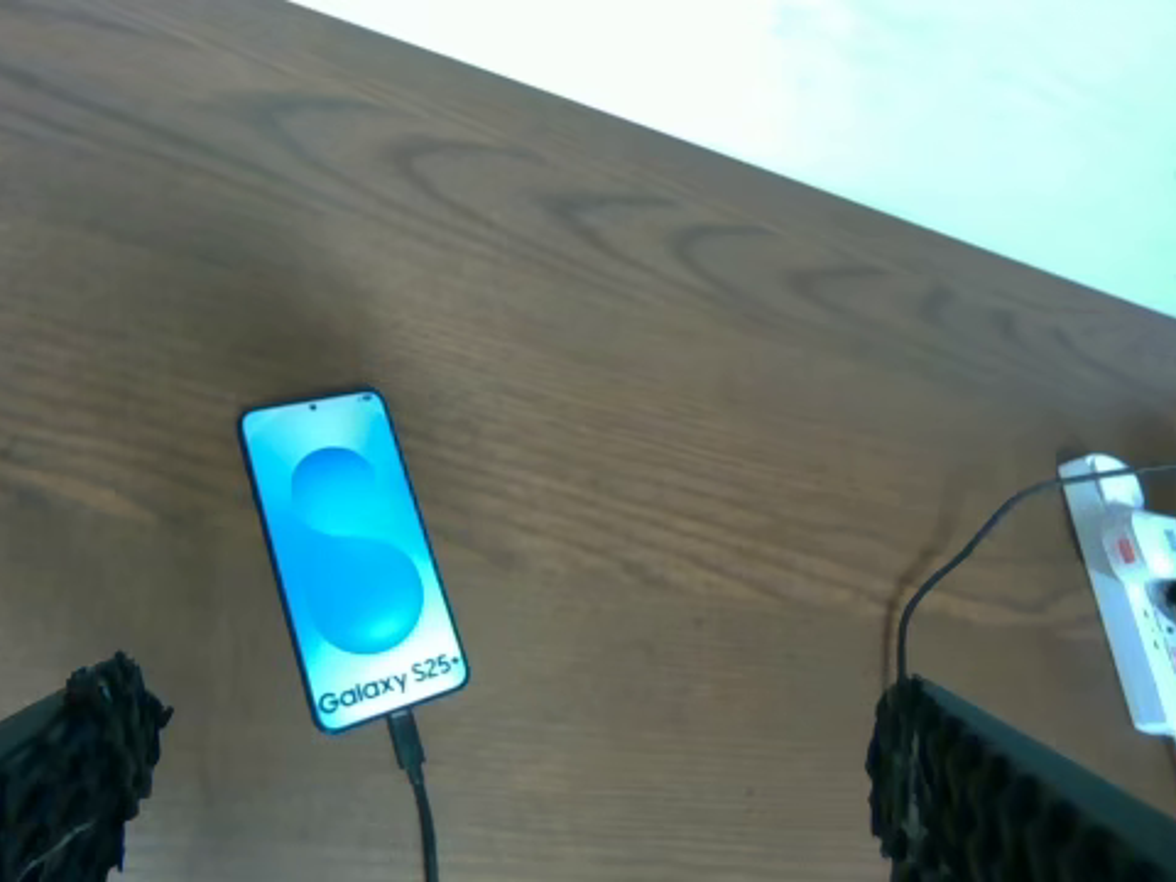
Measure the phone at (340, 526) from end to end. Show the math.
Physical span ≈ 15.3 cm
Opposite edges: (302, 401), (395, 708)
Span in the image = sqrt((395 - 302)^2 + (708 - 401)^2) = 321 px
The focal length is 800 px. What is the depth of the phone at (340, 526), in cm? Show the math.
Distance = focal length * physical span / span in the image = 800 * 15.3 / 321 = 38.1 cm
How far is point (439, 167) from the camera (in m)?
0.498
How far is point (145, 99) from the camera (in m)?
0.435
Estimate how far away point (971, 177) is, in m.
0.638
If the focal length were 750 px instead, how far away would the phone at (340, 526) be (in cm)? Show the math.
Distance = focal length * physical span / span in the image = 750 * 15.3 / 321 = 35.7 cm
